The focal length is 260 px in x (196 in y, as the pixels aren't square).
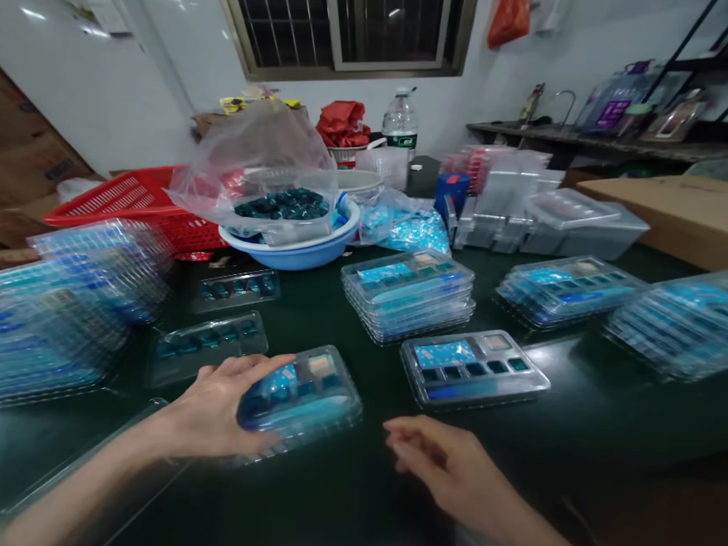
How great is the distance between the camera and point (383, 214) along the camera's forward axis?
23.59 inches

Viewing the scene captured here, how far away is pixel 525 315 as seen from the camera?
0.40 m

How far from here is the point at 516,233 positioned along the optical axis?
521 millimetres

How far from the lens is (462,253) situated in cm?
63.6

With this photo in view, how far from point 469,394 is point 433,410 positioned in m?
0.05

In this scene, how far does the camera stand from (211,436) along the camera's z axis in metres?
0.21

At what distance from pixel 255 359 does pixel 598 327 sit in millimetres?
471

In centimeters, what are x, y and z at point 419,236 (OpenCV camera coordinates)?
(12.2, -10.9, 57.6)

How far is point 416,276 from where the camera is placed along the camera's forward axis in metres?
0.35

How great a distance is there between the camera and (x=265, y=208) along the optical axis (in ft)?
1.64

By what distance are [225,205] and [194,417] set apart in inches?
14.05

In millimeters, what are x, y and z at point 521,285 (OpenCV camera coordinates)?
(242, 25, 402)

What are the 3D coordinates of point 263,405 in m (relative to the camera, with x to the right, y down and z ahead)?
(-0.102, 0.181, 0.267)

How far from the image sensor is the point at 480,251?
2.056 ft

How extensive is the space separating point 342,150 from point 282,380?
1.25 m

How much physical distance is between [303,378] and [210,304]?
1.033 feet

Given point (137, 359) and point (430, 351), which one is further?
point (137, 359)

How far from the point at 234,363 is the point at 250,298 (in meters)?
0.27

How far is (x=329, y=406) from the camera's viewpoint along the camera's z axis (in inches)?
10.57
